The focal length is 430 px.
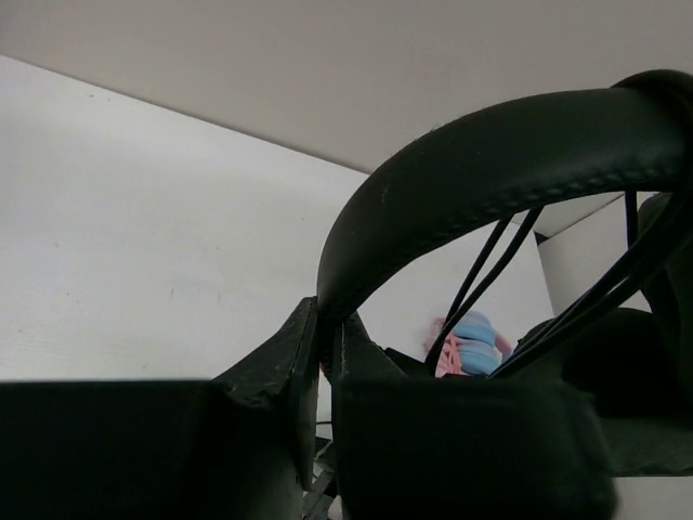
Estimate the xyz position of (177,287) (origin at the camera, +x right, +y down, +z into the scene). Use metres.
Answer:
(-0.235, 0.033, 0.589)

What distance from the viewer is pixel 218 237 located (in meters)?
0.65

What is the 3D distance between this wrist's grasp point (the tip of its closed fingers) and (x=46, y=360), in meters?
0.49

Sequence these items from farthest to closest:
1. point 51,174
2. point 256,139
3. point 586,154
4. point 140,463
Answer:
1. point 256,139
2. point 51,174
3. point 586,154
4. point 140,463

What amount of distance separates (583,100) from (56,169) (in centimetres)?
67.0

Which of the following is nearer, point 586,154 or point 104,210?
point 586,154

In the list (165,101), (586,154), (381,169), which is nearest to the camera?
(586,154)

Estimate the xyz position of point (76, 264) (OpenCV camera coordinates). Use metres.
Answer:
(-0.347, 0.001, 0.541)

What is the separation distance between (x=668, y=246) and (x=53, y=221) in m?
0.65

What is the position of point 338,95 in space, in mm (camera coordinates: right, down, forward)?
(-13, -269, 680)

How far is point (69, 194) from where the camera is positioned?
1.880 feet

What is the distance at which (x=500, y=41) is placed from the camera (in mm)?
586

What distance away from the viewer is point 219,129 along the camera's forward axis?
0.73 m

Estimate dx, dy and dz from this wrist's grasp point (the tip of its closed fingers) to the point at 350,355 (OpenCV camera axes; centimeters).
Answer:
(0.7, 0.4, -5.5)

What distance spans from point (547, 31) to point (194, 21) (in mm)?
477

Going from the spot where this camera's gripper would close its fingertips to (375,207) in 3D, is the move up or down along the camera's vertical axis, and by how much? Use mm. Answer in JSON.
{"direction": "up", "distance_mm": 30}

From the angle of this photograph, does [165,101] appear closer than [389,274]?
No

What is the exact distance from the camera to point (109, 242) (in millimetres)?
572

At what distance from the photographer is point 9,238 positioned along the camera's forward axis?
0.52 m

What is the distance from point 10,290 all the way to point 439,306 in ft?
2.13

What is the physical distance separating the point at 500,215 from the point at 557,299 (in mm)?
1033

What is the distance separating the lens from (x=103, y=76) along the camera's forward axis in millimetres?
646

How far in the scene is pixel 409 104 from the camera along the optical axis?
69.5 cm

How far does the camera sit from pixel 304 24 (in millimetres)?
567

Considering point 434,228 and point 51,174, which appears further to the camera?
point 51,174

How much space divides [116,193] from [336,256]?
59.8cm

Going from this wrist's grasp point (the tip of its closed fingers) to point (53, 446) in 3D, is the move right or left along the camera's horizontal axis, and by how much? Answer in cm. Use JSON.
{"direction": "left", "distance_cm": 1.6}
